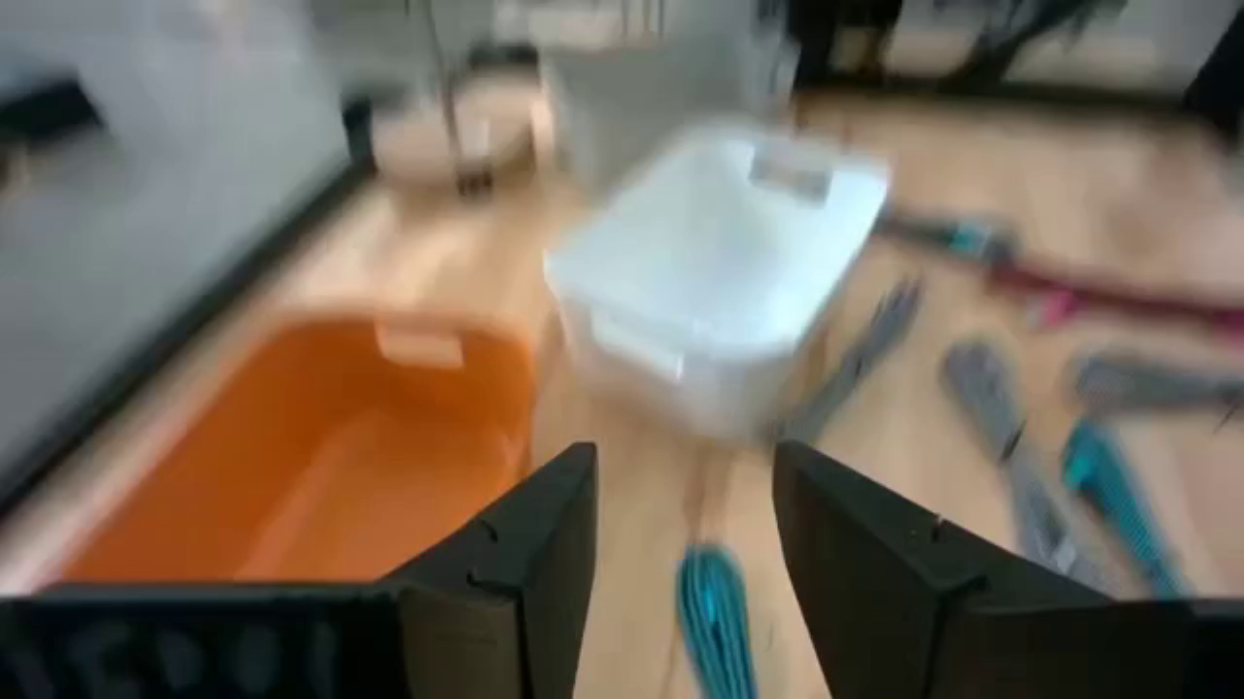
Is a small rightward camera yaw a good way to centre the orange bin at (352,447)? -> no
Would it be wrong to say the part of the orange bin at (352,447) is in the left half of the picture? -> no
